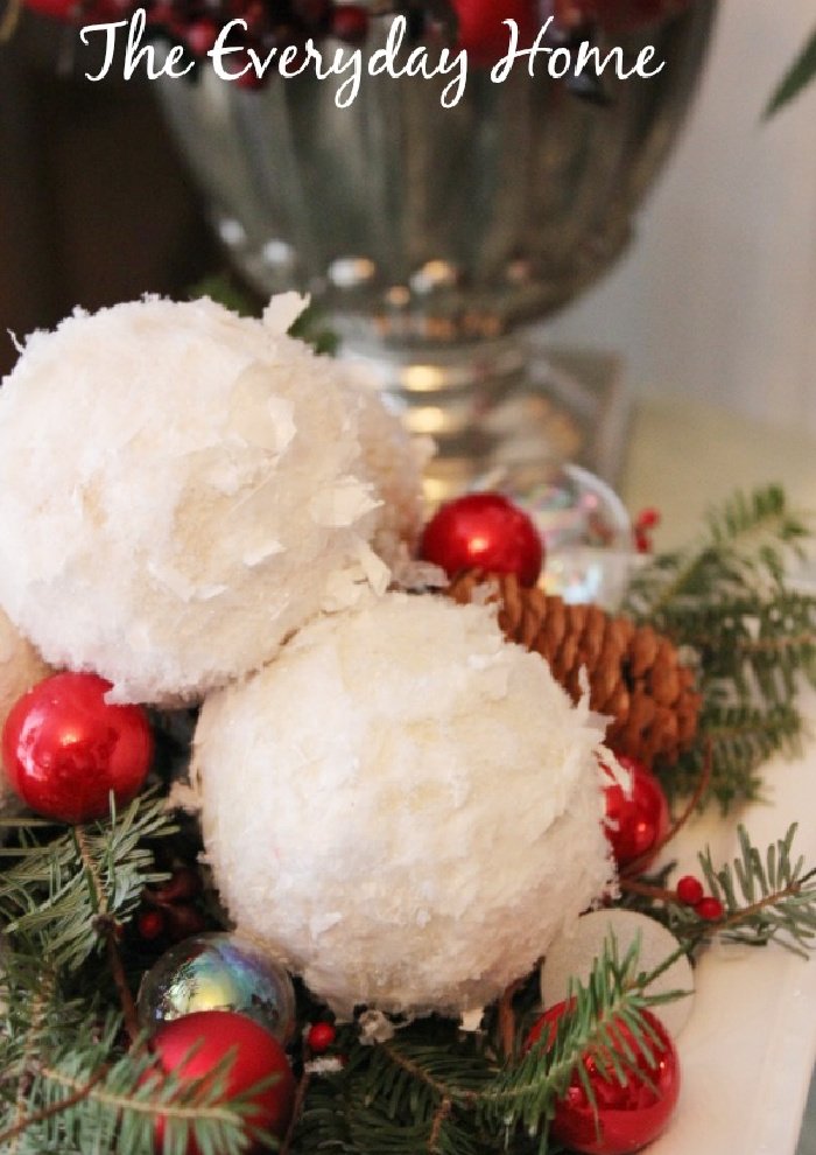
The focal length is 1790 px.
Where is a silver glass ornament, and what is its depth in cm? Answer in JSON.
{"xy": [218, 984], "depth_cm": 43.8}
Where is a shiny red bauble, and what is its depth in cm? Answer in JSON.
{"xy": [484, 538], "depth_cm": 56.2}
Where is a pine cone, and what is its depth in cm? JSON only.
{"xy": [606, 662], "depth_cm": 52.3}
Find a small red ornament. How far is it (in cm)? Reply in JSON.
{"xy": [245, 1070], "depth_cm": 41.0}
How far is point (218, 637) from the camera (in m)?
0.452
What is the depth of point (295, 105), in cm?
68.7
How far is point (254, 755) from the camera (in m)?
0.449
